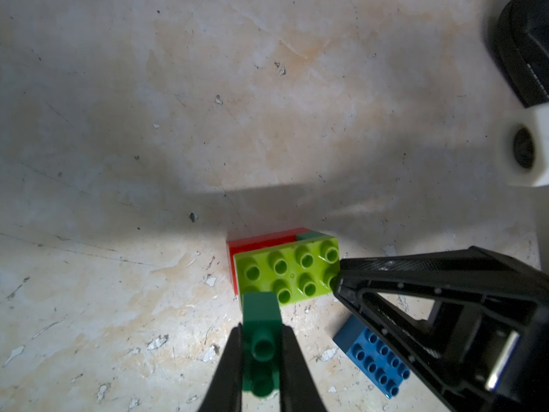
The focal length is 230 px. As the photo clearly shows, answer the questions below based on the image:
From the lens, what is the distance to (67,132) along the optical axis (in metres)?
0.139

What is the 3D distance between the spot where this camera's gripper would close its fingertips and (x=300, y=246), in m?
0.057

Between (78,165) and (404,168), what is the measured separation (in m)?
0.256

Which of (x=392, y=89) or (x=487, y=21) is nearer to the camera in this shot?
(x=392, y=89)

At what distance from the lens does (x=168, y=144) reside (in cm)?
15.7

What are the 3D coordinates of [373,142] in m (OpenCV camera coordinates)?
(0.087, -0.052, 0.207)

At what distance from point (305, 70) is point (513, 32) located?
20.9cm

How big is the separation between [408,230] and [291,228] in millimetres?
117

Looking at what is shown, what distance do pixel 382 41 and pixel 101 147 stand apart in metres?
0.239

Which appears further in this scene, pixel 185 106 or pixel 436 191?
pixel 436 191

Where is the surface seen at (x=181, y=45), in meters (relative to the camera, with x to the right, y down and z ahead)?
(-0.065, -0.105, 0.158)

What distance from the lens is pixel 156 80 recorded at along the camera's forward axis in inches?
6.06

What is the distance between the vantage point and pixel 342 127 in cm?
19.7

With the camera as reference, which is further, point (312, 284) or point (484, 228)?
point (484, 228)

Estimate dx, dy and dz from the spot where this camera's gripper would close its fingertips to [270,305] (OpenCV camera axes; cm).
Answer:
(0.2, -1.2, 0.1)

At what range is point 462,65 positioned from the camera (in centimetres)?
23.7

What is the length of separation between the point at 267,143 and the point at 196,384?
0.176 meters

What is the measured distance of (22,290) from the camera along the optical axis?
13.4 centimetres

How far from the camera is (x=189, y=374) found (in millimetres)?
165

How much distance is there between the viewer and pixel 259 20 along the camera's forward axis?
0.572 feet

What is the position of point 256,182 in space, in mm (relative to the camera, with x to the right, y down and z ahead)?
(-14, -17, 176)

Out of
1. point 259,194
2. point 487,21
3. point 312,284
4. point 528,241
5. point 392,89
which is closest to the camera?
point 312,284

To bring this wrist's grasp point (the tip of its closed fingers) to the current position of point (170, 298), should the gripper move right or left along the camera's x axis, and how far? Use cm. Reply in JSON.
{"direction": "left", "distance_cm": 7.0}

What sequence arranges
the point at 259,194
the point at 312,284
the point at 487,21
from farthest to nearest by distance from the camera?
the point at 487,21
the point at 259,194
the point at 312,284

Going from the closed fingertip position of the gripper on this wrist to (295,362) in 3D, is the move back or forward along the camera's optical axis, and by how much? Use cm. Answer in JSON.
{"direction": "back", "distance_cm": 2.2}

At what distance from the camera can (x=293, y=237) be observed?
0.559 ft

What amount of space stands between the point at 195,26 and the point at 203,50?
0.016m
